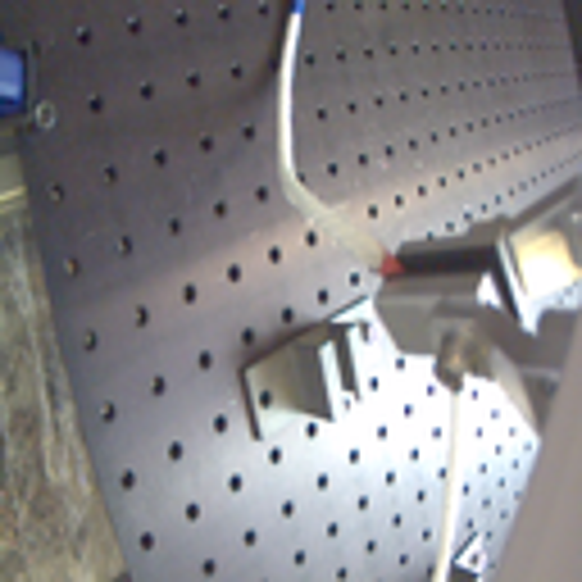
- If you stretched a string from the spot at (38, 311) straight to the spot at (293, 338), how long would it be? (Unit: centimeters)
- Best guess: 12.8 cm.
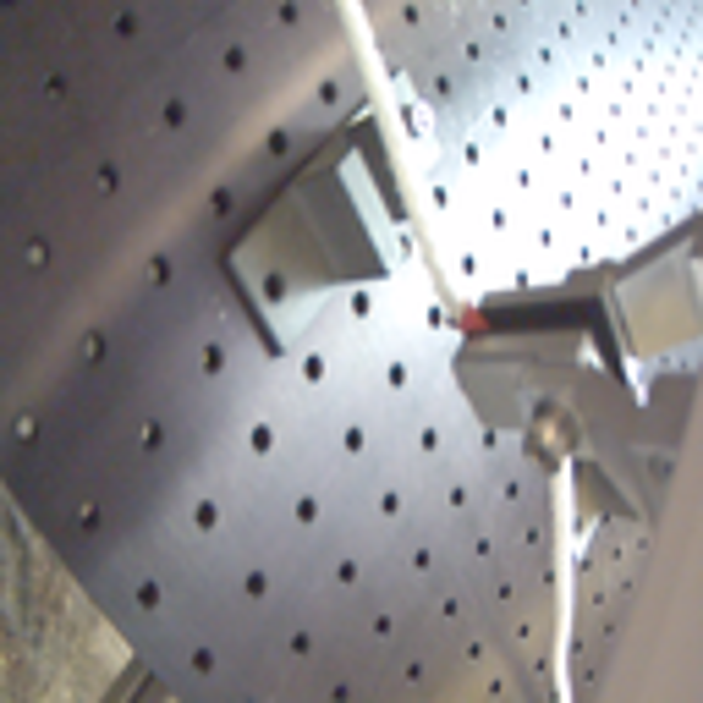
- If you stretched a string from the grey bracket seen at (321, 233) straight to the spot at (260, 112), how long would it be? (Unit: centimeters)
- Best guess: 3.4 cm.
